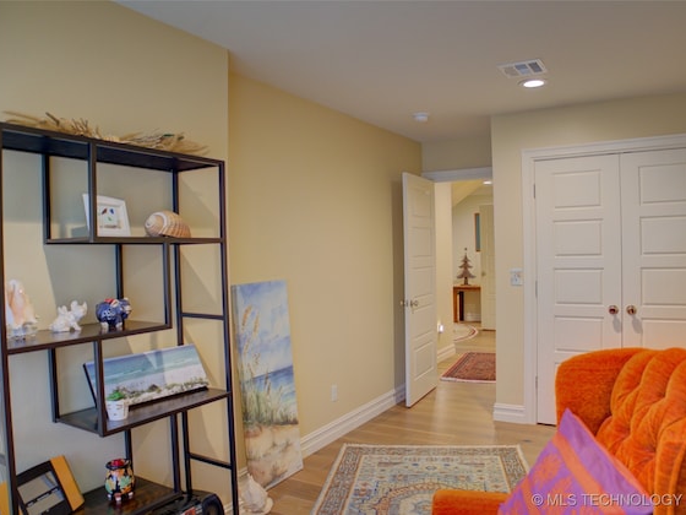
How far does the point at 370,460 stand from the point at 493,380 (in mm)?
2437

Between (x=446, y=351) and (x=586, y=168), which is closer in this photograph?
(x=586, y=168)

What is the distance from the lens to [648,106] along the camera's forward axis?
3709 millimetres

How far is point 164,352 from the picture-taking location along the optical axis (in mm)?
2221

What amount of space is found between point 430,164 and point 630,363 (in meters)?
4.11

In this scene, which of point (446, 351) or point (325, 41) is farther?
point (446, 351)

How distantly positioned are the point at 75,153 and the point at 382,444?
2804 mm

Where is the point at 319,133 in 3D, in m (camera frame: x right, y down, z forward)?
(-0.17, -0.90, 3.84)

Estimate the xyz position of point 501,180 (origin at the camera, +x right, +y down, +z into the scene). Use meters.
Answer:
(1.27, -0.61, 4.18)

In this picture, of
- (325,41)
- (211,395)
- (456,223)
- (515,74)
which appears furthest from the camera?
(456,223)

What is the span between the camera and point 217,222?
2718mm

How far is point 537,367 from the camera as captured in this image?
13.5ft

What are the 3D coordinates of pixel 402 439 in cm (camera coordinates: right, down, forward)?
(44, 134, 388)

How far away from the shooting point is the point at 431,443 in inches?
149

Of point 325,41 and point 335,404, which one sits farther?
point 335,404

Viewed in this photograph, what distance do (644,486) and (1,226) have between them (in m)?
1.77

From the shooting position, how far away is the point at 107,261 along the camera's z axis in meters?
2.16

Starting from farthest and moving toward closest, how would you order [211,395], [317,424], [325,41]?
[317,424] > [325,41] > [211,395]

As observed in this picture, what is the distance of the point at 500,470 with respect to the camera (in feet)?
10.7

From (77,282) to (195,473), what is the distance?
1.12 meters

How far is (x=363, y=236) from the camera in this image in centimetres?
441

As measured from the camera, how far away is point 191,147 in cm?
236

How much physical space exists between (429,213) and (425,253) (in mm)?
395
